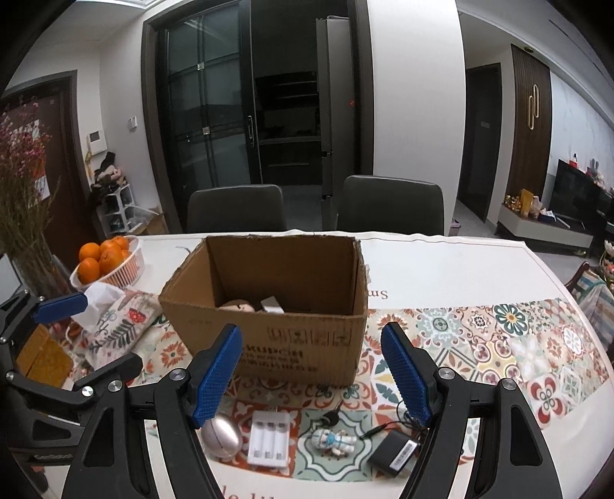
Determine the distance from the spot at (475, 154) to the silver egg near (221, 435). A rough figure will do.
about 3687 millimeters

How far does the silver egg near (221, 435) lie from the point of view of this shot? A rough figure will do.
about 207 millimeters

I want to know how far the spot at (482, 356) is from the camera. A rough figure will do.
about 292 millimeters

